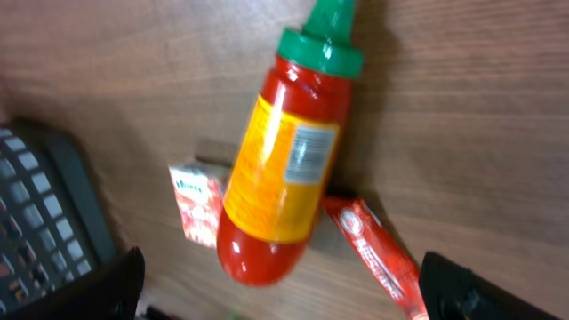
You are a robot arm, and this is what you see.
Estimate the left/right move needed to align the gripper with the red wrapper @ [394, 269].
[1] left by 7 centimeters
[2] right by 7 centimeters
2
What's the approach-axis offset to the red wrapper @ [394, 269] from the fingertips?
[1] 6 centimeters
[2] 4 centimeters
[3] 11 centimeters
1
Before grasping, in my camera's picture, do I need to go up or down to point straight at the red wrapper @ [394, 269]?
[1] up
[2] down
2
